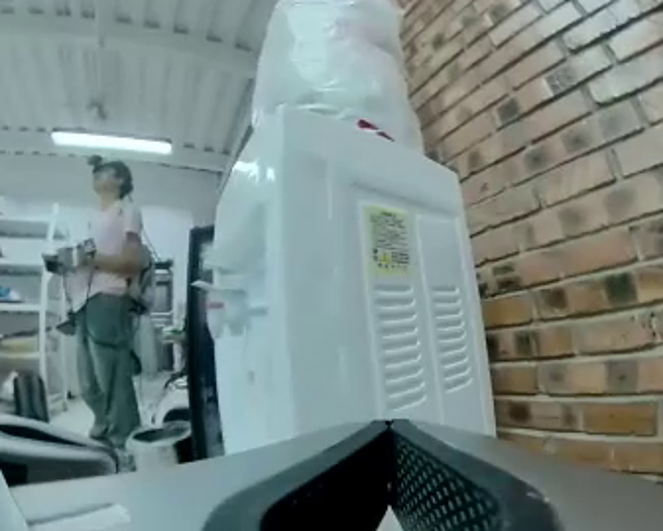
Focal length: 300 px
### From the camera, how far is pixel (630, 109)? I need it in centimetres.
Approximately 26.7 centimetres.

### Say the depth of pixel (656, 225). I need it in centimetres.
Approximately 24.7 centimetres.

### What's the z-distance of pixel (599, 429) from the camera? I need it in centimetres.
Approximately 28.8 centimetres.

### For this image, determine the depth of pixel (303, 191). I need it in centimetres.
Approximately 25.8 centimetres.

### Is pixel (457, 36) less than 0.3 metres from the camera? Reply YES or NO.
NO.

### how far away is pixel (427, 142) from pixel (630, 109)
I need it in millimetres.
Approximately 432 millimetres.

